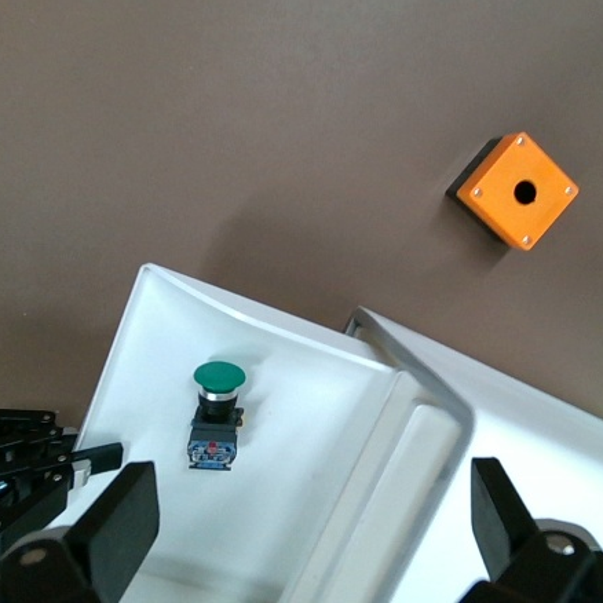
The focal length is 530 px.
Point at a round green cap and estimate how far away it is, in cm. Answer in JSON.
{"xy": [218, 376], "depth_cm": 39.5}
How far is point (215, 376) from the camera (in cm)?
39.4
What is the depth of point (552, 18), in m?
0.50
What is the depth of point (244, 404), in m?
0.42
